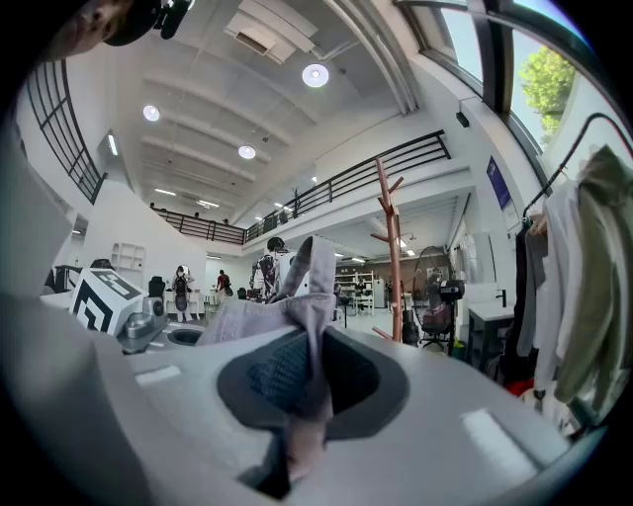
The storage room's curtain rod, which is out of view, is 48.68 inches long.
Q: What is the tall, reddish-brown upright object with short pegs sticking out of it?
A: It looks like a wooden coat stand.
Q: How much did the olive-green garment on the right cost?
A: Can't tell from the photo.
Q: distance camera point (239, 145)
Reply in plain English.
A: Close to 3.97 m.
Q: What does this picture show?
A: A fisheye view of a bright, high-ceilinged indoor space with an upper level, where a greyish fabric item lies in front of the camera and clothes hang on a rack to the right.
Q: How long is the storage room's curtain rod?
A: The curtain rod is 48.68 inches long.
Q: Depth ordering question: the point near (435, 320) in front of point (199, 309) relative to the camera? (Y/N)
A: Y
